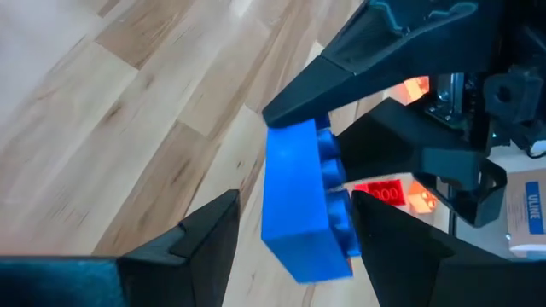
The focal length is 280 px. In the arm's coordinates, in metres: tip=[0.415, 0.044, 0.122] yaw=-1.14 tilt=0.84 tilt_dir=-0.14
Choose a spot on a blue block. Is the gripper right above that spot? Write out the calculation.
Blue block: at (308, 230)
Where the gripper would land: (300, 204)
Gap right in the picture ≈ -0.015 m, ignoring height (the point only appears right of the landing spot because of the viewpoint)
Gap up in the picture ≈ -0.012 m
Picture right, in the arm's axes = (cos(yaw), sin(yaw)) = (cos(-1.14), sin(-1.14)) = (0.418, -0.909)
Picture up, in the arm's axes = (-sin(yaw), cos(yaw)) = (0.909, 0.418)
Move = gap right * picture right + gap up * picture up = -0.015 * (0.418, -0.909) + (-0.012) * (0.909, 0.418) = (-0.017, 0.009) m
New position = tip + move = (0.415, 0.044) + (-0.017, 0.009) = (0.398, 0.053) m
Length of the move = sqrt((-0.017)^2 + 0.009^2) = 0.019 m
Lined up (within 0.02 m)? 0.019 < 0.02, so yes
